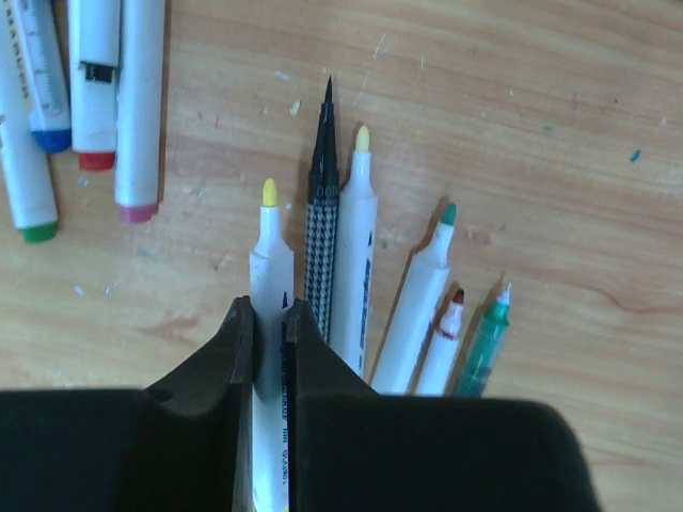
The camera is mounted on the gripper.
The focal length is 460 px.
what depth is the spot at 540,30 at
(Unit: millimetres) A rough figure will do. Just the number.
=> 138
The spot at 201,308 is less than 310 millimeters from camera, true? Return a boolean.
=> true
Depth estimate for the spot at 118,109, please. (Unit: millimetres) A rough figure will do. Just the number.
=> 128
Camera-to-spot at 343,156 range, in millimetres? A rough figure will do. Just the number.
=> 146
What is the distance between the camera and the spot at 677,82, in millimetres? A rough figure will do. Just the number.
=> 145
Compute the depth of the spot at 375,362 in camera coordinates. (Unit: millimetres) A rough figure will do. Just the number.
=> 171
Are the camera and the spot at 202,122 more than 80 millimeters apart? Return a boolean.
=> true
